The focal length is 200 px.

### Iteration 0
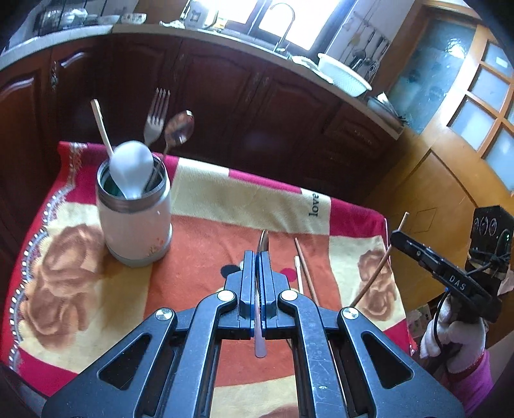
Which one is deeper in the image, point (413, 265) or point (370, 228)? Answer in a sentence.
Seen from the camera, of point (370, 228) and point (413, 265) the further one is point (413, 265).
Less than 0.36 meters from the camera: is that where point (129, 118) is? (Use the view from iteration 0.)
No

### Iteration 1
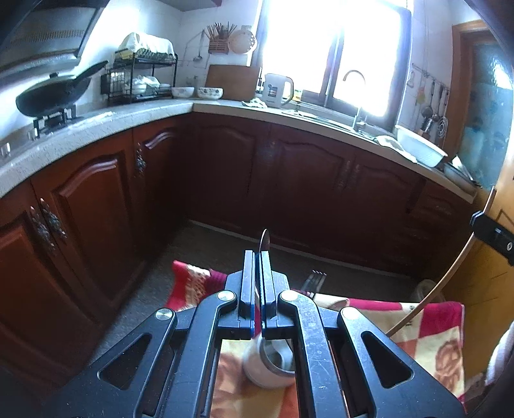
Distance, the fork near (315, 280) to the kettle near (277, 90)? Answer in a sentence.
A string stretched from the fork near (315, 280) to the kettle near (277, 90) would measure 1.162 meters.

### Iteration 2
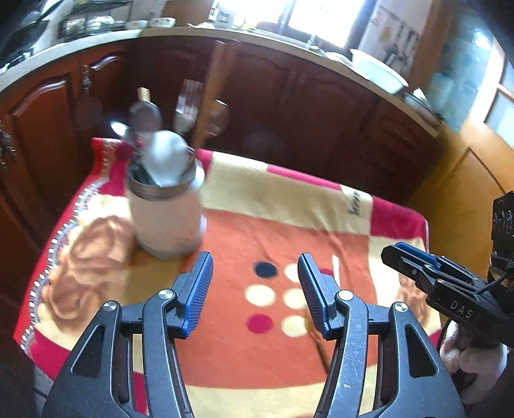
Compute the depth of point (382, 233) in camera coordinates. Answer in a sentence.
The estimated depth of point (382, 233) from the camera is 0.373 meters.
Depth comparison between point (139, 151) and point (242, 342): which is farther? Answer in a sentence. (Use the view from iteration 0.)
Of the two, point (139, 151) and point (242, 342), the farther is point (242, 342).
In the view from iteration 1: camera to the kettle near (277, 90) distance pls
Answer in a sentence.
The kettle near (277, 90) has a depth from the camera of 1.050 meters.
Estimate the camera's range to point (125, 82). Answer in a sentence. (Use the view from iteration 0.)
In camera coordinates, point (125, 82) has a depth of 0.664 meters.
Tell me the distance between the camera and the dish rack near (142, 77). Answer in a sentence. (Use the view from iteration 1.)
Looking through the camera, the dish rack near (142, 77) is about 0.795 meters away.
